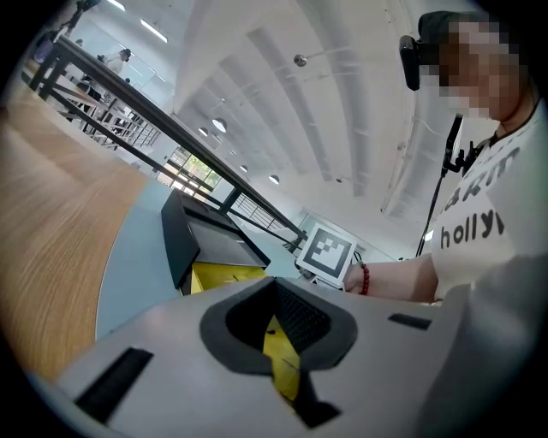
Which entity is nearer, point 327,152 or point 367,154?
point 367,154

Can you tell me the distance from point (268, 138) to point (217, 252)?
4790 mm

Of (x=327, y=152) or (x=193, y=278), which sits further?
(x=327, y=152)

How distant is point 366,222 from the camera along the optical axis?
408.2cm

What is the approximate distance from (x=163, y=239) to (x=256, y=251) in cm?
21.4

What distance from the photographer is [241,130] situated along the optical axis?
4.089 metres

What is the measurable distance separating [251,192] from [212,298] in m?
0.866

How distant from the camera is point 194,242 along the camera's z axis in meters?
0.151

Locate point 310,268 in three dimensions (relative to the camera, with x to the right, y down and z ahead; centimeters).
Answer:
(4.4, 6.1, 14.7)

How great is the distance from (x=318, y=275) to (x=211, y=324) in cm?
12.8

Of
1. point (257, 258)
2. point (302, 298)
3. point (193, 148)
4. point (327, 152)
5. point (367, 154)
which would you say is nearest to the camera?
point (302, 298)

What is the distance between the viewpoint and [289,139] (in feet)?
12.232

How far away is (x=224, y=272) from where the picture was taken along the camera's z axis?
0.253m

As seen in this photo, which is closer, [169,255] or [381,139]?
[169,255]

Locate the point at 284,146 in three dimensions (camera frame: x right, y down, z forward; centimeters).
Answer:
(38.2, -245.9, 411.7)

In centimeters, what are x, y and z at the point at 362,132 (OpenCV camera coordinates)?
(193.8, -187.5, 218.7)

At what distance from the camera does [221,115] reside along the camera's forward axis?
142.18 inches

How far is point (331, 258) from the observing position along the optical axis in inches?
5.77

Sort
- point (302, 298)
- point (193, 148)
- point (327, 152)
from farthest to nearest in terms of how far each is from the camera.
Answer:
point (327, 152), point (193, 148), point (302, 298)

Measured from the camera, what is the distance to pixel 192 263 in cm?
14.5

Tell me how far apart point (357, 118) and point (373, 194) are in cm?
256.2

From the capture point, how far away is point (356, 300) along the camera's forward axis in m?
0.062

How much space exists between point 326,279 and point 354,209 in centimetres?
515.1
